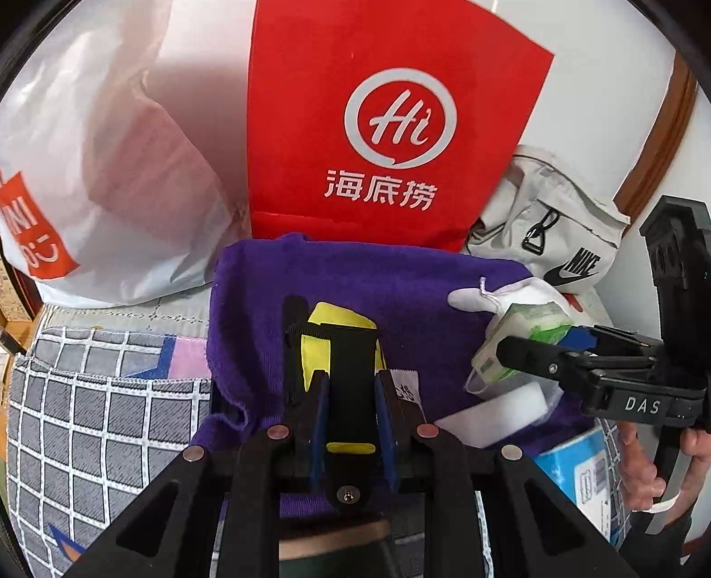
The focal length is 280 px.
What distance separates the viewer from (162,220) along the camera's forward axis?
0.502 ft

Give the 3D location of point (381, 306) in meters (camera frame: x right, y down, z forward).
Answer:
(0.024, 0.016, 0.251)

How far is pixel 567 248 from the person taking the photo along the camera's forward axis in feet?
0.91

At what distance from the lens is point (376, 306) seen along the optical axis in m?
0.25

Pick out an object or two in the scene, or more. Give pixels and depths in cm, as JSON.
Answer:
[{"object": "yellow pouch", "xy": [340, 315], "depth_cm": 19.6}]

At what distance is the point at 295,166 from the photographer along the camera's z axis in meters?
0.20

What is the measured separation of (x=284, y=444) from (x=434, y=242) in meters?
0.25

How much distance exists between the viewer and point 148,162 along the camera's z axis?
122mm

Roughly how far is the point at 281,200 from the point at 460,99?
0.544ft

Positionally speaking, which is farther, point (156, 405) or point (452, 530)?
point (156, 405)

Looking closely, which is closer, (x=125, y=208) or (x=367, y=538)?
(x=367, y=538)

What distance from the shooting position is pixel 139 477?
11.4 cm

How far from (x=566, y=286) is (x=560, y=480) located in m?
0.30

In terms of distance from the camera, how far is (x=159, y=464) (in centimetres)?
12.6

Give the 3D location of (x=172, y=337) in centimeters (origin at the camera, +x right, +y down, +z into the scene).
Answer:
(-14.8, 3.7, 18.8)

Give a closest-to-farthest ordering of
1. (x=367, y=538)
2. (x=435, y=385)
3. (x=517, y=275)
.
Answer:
(x=367, y=538), (x=435, y=385), (x=517, y=275)

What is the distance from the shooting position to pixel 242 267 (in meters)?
0.21

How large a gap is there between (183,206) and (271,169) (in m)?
0.07
